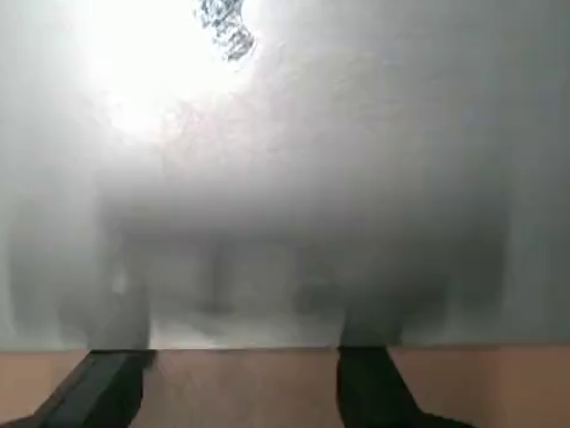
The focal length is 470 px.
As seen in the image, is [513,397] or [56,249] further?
[513,397]

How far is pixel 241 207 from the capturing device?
146mm

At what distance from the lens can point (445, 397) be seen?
16.5 centimetres

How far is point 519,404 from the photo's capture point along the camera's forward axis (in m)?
0.17

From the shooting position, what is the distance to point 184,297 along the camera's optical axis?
5.90 inches

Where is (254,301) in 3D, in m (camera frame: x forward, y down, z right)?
(0.151, 0.028, -0.010)

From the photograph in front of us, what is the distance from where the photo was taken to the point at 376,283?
5.97 inches

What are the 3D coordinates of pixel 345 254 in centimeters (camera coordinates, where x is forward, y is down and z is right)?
(15.0, 1.3, 1.9)

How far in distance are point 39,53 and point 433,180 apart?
0.12 metres

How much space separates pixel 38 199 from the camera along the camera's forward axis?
0.468 feet

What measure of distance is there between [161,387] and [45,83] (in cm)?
10.4

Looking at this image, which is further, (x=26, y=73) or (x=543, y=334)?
(x=543, y=334)

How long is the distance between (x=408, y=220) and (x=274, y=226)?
42 millimetres

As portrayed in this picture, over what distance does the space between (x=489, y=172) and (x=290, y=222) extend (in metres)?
0.06

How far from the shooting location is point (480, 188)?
14.8 cm

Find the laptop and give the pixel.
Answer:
[425, 154]

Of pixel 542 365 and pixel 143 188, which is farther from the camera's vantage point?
pixel 542 365

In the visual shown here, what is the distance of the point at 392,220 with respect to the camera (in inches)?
5.84
